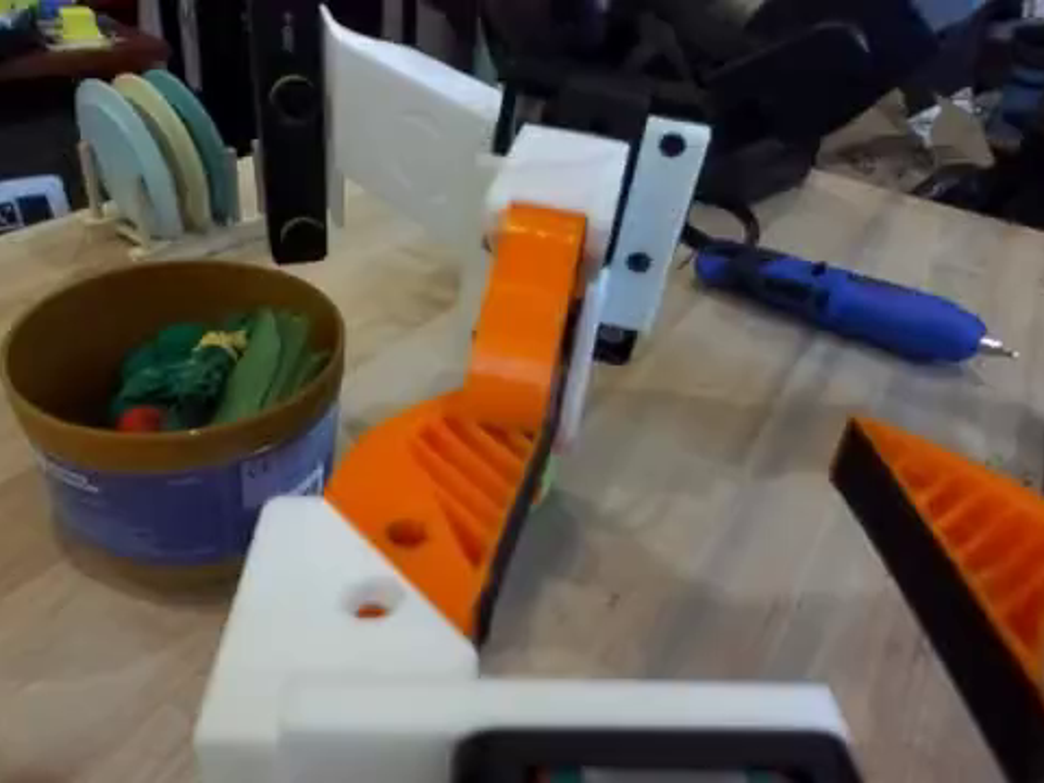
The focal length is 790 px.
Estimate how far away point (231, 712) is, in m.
0.089
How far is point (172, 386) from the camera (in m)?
0.324
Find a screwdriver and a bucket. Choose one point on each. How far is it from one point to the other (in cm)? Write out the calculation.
Screwdriver: at (875, 312), depth ≈ 55.6 cm
Bucket: at (159, 492), depth ≈ 27.4 cm
Gap across the image ≈ 40.1 cm
Depth gap = 55.6 - 27.4 = 28.2 cm
Straight-line distance = √(gap across the image² + depth gap²) = √(40.1² + 28.2²) = 49.0 cm
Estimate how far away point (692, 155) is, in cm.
22.3
